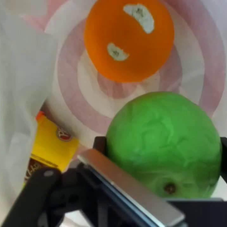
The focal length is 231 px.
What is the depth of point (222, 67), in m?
0.211
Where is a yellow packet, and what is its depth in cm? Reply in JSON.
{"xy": [53, 142], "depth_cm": 23.7}
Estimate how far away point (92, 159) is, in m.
0.114
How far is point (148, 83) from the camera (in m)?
0.233
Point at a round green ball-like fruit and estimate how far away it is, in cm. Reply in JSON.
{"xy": [163, 139], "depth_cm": 12.7}
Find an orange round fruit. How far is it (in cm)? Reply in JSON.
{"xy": [132, 41], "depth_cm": 17.6}
